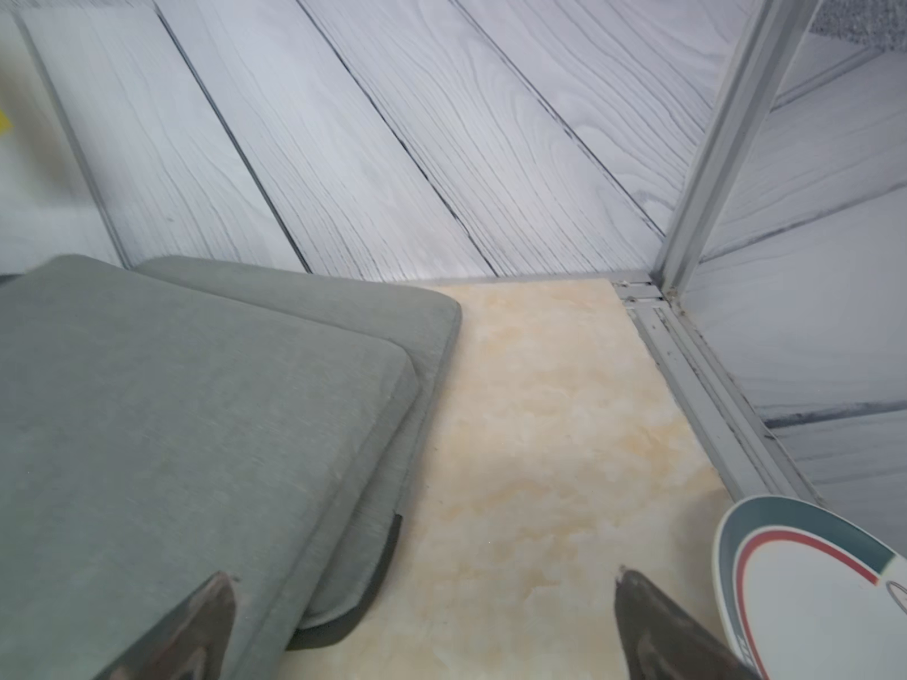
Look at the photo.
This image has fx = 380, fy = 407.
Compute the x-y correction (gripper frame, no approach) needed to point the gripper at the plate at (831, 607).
23 cm to the right, 13 cm down.
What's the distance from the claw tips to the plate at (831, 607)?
Approximately 27 cm.
